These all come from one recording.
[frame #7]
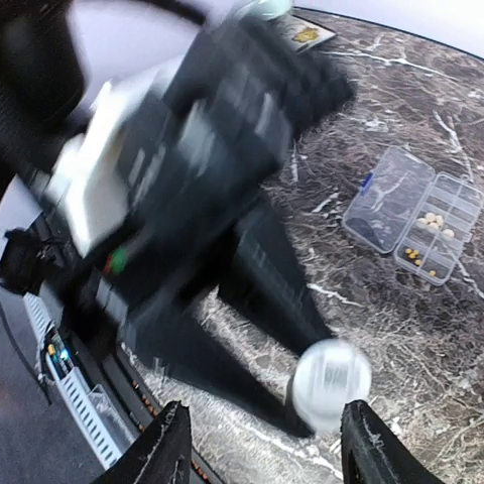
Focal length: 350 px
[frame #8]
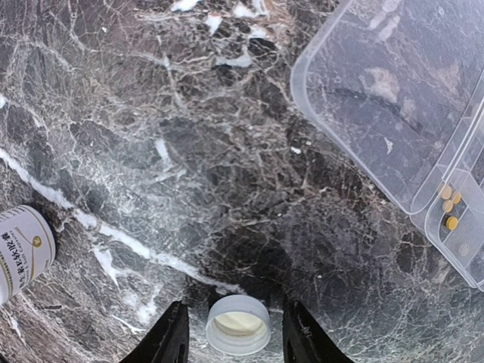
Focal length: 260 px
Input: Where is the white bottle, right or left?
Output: left
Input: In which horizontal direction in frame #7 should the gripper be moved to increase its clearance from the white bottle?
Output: left
